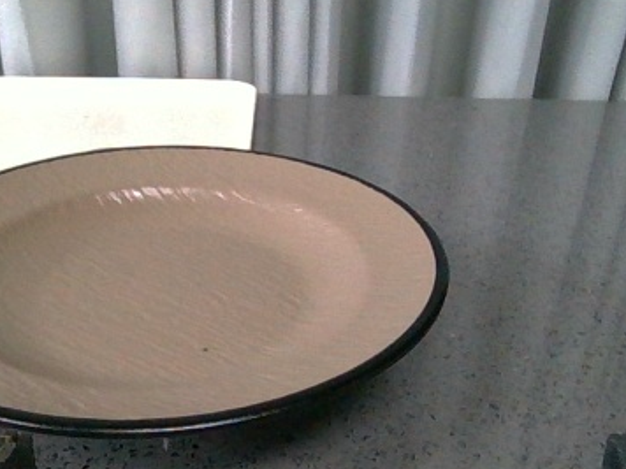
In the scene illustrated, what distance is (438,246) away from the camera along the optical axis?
11.51 inches

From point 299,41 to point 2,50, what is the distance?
28.8 centimetres

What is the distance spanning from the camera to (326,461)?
24.0cm

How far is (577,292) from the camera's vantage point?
367mm

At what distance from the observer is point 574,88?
724 mm

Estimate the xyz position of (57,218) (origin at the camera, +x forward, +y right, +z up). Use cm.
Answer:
(32.7, -12.2, 0.8)

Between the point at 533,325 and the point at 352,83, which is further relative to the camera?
the point at 352,83

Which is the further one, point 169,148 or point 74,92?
point 74,92

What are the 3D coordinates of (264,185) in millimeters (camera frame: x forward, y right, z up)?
(363, -25, 25)

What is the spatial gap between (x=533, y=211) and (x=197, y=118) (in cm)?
28.8

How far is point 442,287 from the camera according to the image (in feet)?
0.861

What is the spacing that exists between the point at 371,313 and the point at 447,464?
60 mm

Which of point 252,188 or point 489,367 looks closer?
point 489,367

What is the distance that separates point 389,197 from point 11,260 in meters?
0.173

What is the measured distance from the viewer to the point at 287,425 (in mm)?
255

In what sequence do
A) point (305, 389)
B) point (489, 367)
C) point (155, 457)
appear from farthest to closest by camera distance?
point (489, 367)
point (155, 457)
point (305, 389)

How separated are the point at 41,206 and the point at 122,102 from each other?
0.329 m

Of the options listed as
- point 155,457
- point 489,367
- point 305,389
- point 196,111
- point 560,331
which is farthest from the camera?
point 196,111

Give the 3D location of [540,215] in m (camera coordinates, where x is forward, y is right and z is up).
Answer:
(0.455, 0.142, 0.011)

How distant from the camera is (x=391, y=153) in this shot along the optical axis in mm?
554

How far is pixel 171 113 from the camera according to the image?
0.612m

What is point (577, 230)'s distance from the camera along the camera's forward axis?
1.429 ft

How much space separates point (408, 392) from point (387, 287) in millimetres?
43
